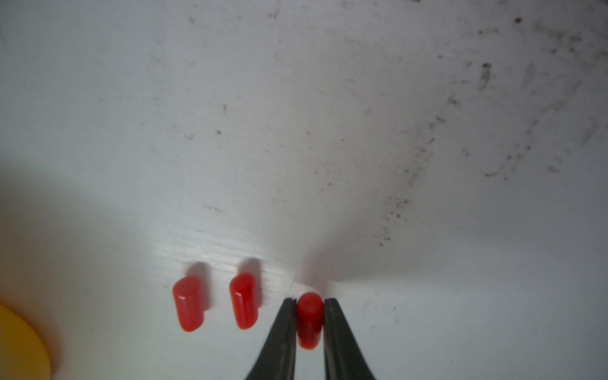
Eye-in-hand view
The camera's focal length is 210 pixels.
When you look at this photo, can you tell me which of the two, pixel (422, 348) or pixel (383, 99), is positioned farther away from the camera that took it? pixel (422, 348)
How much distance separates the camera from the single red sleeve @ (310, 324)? 8.8 cm
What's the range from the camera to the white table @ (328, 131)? 9.0 cm
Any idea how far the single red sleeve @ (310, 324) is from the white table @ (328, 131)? 7.5 cm
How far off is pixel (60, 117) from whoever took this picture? 8.5 cm
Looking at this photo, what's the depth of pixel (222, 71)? 8.3 cm
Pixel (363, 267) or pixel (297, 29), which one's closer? pixel (297, 29)
